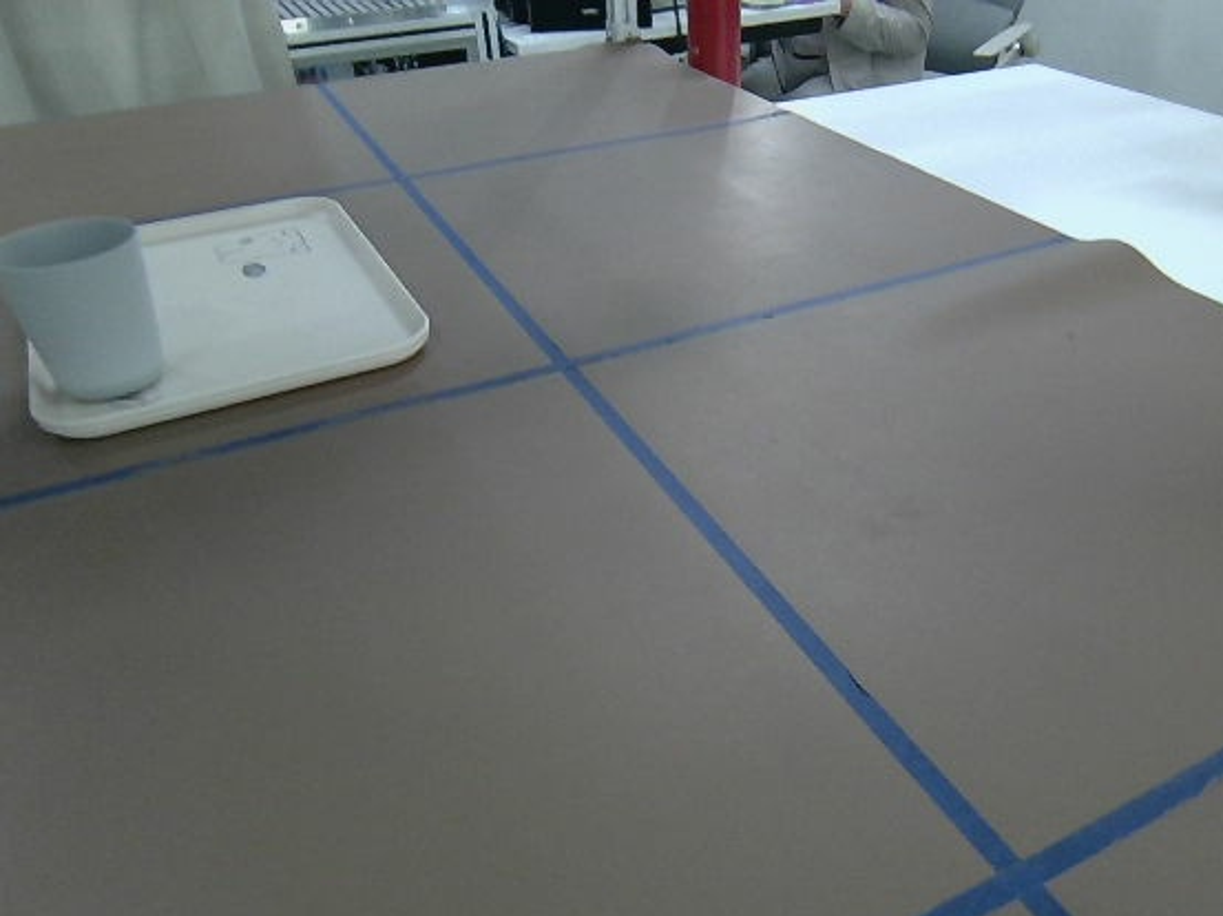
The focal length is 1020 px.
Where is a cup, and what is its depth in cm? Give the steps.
Location: (76, 293)
Opposite edges: (60, 222), (98, 400)
Span in the image = sqrt((98 - 60)^2 + (400 - 222)^2) = 182 px
Real span ≈ 10.1 cm
Distance from the camera = focal length * real span / span in the image = 1020 * 10.1 / 182 = 56.6 cm
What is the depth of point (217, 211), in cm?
84.1
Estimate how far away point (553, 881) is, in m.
0.325
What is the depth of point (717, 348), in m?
0.624
